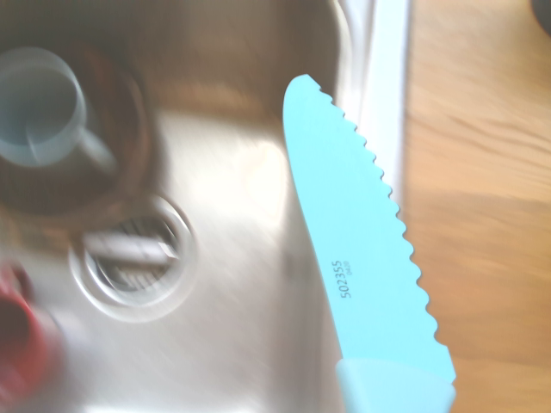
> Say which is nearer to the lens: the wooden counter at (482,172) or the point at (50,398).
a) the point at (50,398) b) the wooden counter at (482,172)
b) the wooden counter at (482,172)
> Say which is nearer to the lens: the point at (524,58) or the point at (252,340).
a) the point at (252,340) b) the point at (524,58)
b) the point at (524,58)
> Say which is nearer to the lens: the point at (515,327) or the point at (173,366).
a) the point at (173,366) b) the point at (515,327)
b) the point at (515,327)
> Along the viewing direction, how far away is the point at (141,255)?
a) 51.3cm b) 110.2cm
a) 51.3cm
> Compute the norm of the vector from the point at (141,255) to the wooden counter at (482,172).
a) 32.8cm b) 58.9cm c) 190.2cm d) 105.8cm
a) 32.8cm
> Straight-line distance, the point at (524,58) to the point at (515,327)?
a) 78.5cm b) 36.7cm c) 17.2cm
c) 17.2cm
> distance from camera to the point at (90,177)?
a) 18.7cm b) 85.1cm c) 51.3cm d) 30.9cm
c) 51.3cm
